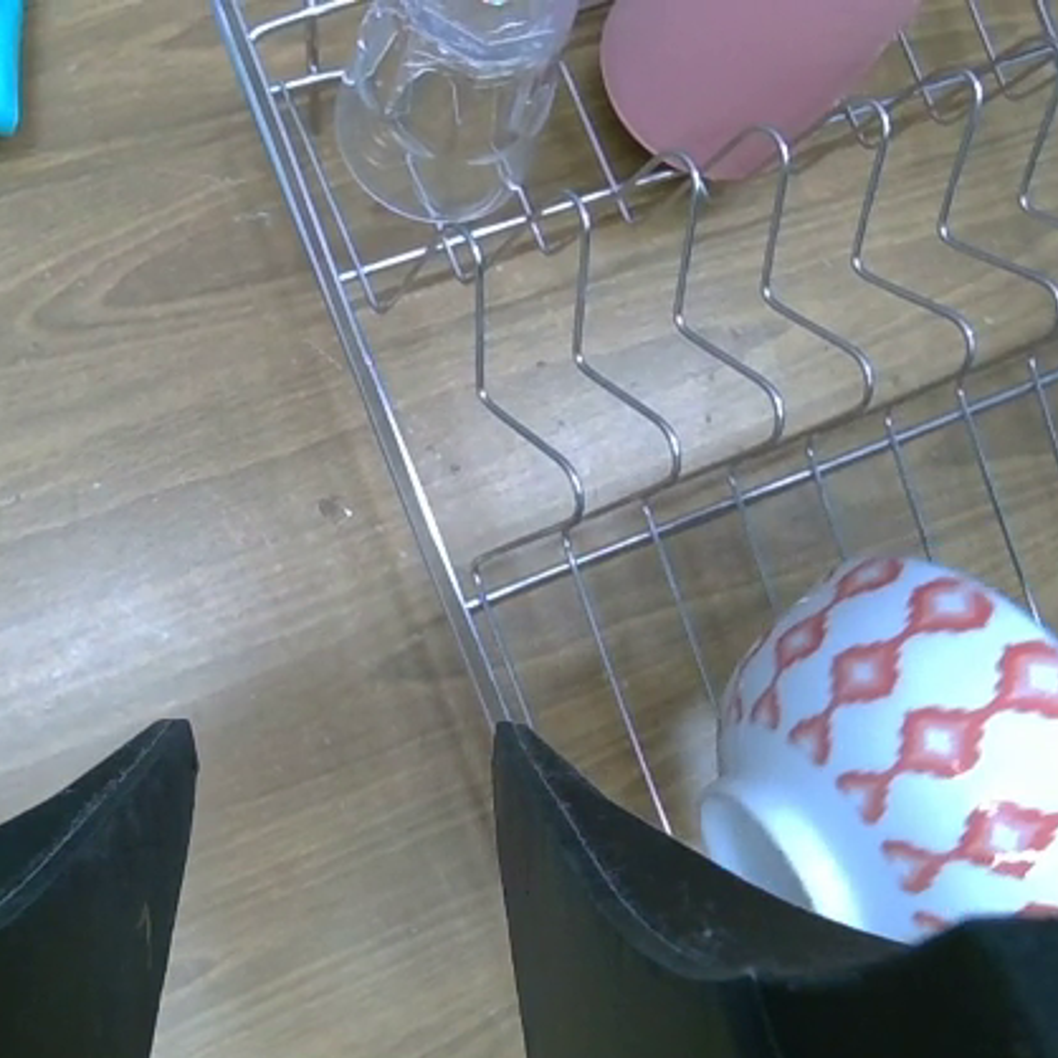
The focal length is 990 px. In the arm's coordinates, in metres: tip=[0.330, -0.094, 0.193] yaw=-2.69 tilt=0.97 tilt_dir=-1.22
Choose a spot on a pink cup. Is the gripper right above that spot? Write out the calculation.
Pink cup: pixel (694, 69)
Going straight down, the gripper lands at: (285, 722)
Gap right in the image ~ 0.111 m
Gap up in the image ~ 0.186 m
Image right, in the arm's axes = (cos(yaw), sin(yaw)) = (cos(-2.69), sin(-2.69)) = (-0.900, -0.436)
Image up, in the arm's axes = (-sin(yaw), cos(yaw)) = (0.436, -0.900)
Move = gap right * image right + gap up * image up = 0.111 * (-0.900, -0.436) + 0.186 * (0.436, -0.900) = (-0.019, -0.216) m
Target = tip + move = (0.330, -0.094) + (-0.019, -0.216) = (0.311, -0.310) m
Length of the move = sqrt((-0.019)**2 + (-0.216)**2) = 0.217 m
Lined up (within 0.02 m)? 0.217 >= 0.02, so no
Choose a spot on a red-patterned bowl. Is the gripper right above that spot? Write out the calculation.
Red-patterned bowl: pixel (930, 770)
Going straight down, the gripper lands at: (285, 722)
Gap right in the image ~ 0.119 m
Gap up in the image ~ -0.008 m
Image right, in the arm's axes = (cos(yaw), sin(yaw)) = (cos(-2.69), sin(-2.69)) = (-0.900, -0.436)
Image up, in the arm's axes = (-sin(yaw), cos(yaw)) = (0.436, -0.900)
Move = gap right * image right + gap up * image up = 0.119 * (-0.900, -0.436) + (-0.008) * (0.436, -0.900) = (-0.111, -0.045) m
Target = tip + move = (0.330, -0.094) + (-0.111, -0.045) = (0.219, -0.139) m
Length of the move = sqrt((-0.111)**2 + (-0.045)**2) = 0.120 m
Lined up (within 0.02 m)? 0.120 >= 0.02, so no
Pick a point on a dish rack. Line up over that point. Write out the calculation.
Dish rack: pixel (661, 391)
Going straight down, the gripper lands at: (285, 722)
Gap right in the image ~ 0.130 m
Gap up in the image ~ 0.115 m
Image right, in the arm's axes = (cos(yaw), sin(yaw)) = (cos(-2.69), sin(-2.69)) = (-0.900, -0.436)
Image up, in the arm's axes = (-sin(yaw), cos(yaw)) = (0.436, -0.900)
Move = gap right * image right + gap up * image up = 0.130 * (-0.900, -0.436) + 0.115 * (0.436, -0.900) = (-0.067, -0.160) m
Target = tip + move = (0.330, -0.094) + (-0.067, -0.160) = (0.263, -0.254) m
Length of the move = sqrt((-0.067)**2 + (-0.160)**2) = 0.173 m
Lined up before the move (within 0.02 m)? 0.173 >= 0.02, so no
